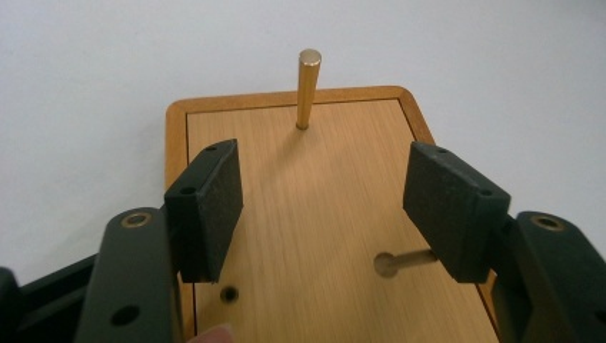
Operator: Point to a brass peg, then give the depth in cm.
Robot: (308, 86), 11.4 cm
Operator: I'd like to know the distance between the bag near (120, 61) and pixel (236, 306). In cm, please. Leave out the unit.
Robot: Not in the image
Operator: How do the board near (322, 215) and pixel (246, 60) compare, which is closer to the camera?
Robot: board near (322, 215)
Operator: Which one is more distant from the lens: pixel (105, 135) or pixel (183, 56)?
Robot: pixel (183, 56)
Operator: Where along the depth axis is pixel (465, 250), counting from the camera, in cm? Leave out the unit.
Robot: 7.8
